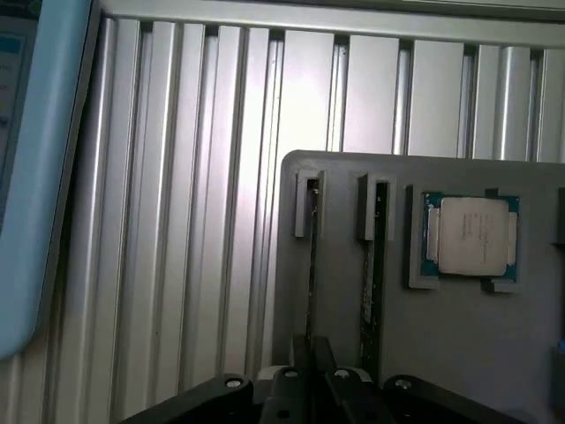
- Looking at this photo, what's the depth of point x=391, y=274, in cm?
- Around 20.1 cm
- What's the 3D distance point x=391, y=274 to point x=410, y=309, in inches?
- Around 0.9 in
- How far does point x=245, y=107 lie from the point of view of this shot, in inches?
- Around 8.3 in
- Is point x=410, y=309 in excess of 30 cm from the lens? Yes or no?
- No
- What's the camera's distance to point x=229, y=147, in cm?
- Around 21.1 cm
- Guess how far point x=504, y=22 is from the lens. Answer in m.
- Around 0.211 m
